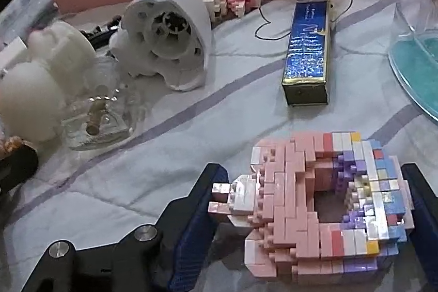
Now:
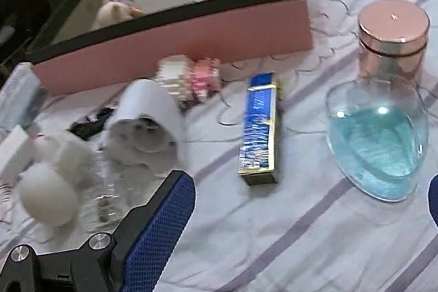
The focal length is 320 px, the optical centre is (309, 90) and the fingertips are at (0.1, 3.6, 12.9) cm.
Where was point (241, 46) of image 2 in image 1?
out of view
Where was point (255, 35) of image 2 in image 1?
out of view
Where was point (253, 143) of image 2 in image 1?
[303, 51]
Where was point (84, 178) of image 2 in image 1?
[81, 86]
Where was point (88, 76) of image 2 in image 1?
out of view
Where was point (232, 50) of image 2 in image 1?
out of view
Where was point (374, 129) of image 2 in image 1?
out of view
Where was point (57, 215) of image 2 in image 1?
[36, 123]
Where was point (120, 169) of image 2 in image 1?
[127, 80]
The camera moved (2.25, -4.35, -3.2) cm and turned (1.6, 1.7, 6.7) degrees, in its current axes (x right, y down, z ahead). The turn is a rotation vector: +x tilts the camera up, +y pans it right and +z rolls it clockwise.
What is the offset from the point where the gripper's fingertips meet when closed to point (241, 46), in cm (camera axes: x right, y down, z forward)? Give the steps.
Same point in image 1: out of view, so can't triangulate
Depth ≈ 24.3 cm
Right of the camera = (x − centre x) × depth ÷ focal length = (241 − 309) × 24.3 ÷ 320 = -5.2 cm
Down from the camera = (y − centre y) × depth ÷ focal length = (46 − 90) × 24.3 ÷ 320 = -3.3 cm
Offset = (right, down, depth) − fingertips = (-5.2, -3.3, 24.3) − (0.1, 3.6, 12.9) = (-5.3, -6.9, 11.4) cm
Between the fingers? no
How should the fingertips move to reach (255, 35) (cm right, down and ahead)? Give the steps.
Same point in image 1: out of view, so can't triangulate
Depth ≈ 23.7 cm
Right of the camera = (x − centre x) × depth ÷ focal length = (255 − 309) × 23.7 ÷ 320 = -4.0 cm
Down from the camera = (y − centre y) × depth ÷ focal length = (35 − 90) × 23.7 ÷ 320 = -4.1 cm
Offset = (right, down, depth) − fingertips = (-4.0, -4.1, 23.7) − (0.1, 3.6, 12.9) = (-4.1, -7.7, 10.8) cm
Between the fingers? no
